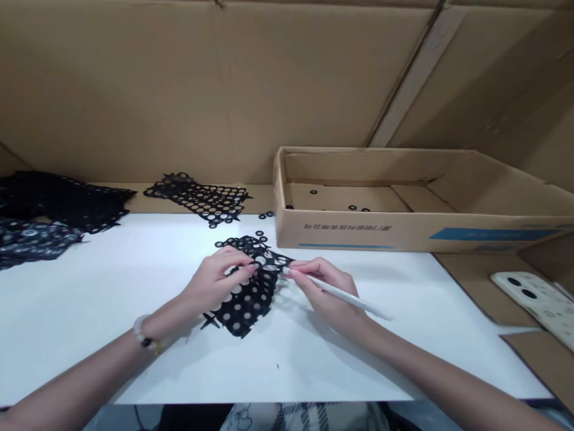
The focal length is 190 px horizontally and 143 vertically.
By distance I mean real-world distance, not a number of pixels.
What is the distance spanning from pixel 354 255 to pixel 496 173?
14.78 inches

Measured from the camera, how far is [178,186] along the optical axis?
52.9 cm

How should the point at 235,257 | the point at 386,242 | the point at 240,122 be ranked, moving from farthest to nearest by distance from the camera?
the point at 240,122
the point at 386,242
the point at 235,257

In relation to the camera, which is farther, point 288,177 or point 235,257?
point 288,177

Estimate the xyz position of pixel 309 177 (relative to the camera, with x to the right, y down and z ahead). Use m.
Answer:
(0.063, -0.147, 0.551)

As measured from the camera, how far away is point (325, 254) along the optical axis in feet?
1.331

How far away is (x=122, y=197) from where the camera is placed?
17.22 inches

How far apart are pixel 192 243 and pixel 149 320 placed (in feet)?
0.663

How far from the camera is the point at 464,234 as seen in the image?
0.349 meters

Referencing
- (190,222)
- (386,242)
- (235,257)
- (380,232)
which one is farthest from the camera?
(190,222)

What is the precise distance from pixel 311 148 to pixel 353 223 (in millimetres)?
296

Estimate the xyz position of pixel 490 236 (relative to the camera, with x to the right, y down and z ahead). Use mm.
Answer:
(335, 46, 352)

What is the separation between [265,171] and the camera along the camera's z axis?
570mm

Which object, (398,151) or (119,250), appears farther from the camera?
(398,151)

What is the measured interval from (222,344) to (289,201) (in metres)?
0.400

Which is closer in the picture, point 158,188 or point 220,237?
point 220,237

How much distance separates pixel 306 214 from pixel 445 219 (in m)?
0.218

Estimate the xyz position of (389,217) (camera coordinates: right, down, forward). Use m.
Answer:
(0.157, 0.004, 0.313)

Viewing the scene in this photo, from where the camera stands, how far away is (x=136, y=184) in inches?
20.88

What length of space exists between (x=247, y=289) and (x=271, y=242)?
134 mm

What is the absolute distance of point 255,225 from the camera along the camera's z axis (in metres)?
0.452

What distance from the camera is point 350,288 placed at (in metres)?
0.227

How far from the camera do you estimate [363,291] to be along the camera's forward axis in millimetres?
359
